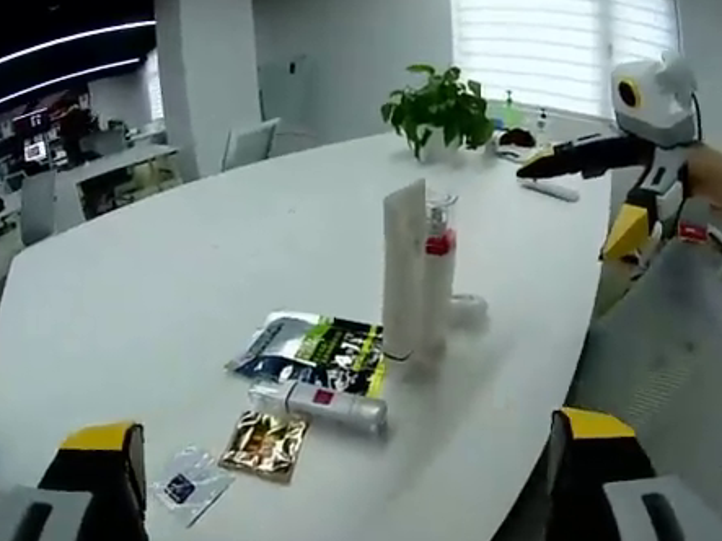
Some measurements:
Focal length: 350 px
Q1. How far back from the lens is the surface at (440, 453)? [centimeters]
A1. 25.0 cm.

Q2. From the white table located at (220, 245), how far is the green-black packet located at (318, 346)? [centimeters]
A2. 34.2 cm.

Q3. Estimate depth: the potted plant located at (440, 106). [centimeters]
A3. 95.9 cm.

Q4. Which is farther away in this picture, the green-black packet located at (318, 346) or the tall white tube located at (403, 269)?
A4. The green-black packet.

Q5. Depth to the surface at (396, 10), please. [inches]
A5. 89.6 in.

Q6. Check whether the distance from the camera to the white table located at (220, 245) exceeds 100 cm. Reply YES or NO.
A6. NO.

